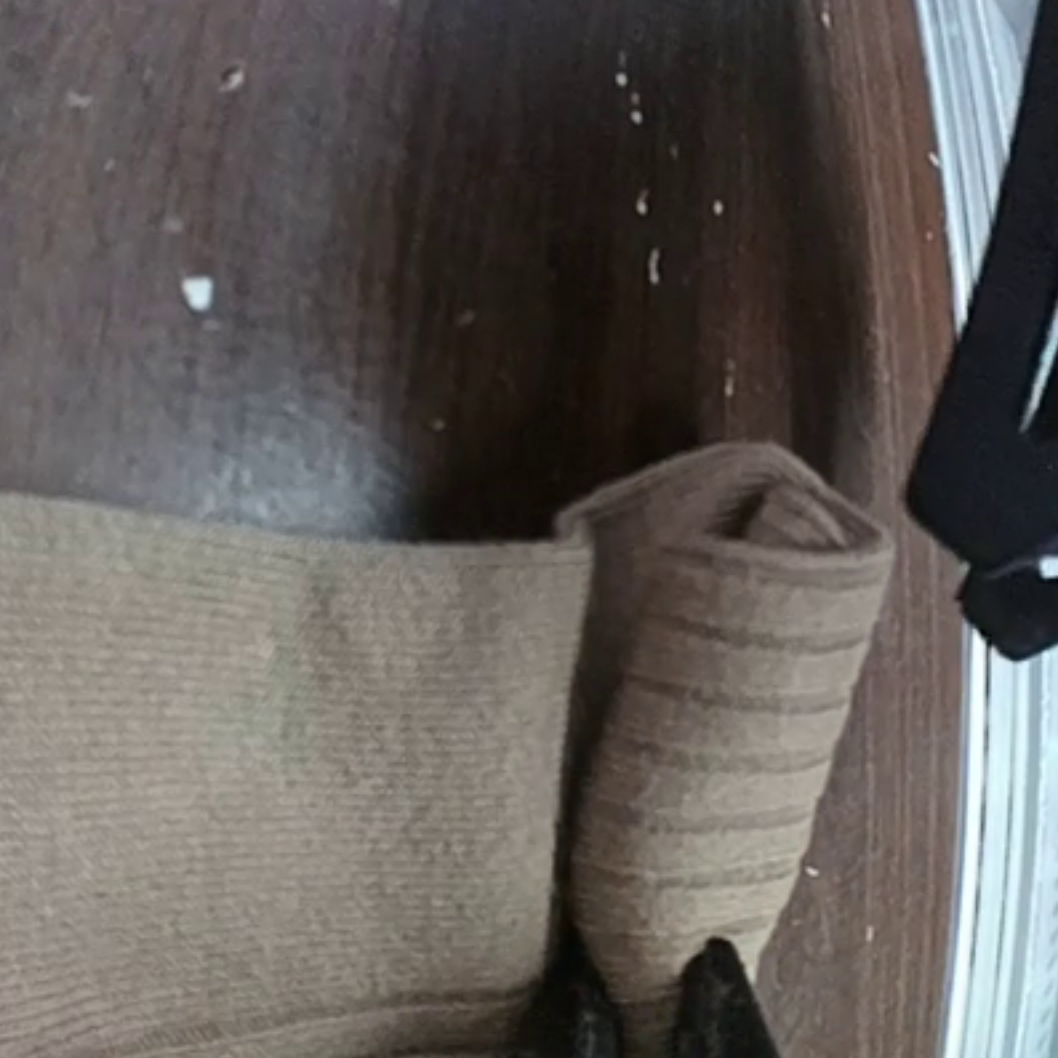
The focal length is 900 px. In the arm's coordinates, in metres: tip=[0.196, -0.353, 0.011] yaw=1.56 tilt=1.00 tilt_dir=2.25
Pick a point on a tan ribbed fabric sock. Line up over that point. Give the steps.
Tan ribbed fabric sock: at (161, 822)
Where the gripper would land: (581, 962)
Gap right in the picture ≈ -0.051 m
Gap up in the picture ≈ 0.023 m
Picture right, in the arm's axes = (cos(yaw), sin(yaw)) = (cos(1.56), sin(1.56)) = (0.011, 1.000)
Picture up, in the arm's axes = (-sin(yaw), cos(yaw)) = (-1.000, 0.011)
Move = gap right × picture right + gap up × picture up = -0.051 × (0.011, 1.000) + 0.023 × (-1.000, 0.011) = (-0.024, -0.051) m
Target = tip + move = (0.196, -0.353) + (-0.024, -0.051) = (0.172, -0.404) m
Length of the move = √((-0.024)² + (-0.051)²) = 0.056 m
Lined up already (within 0.02 m)? 0.056 ≥ 0.02, so no
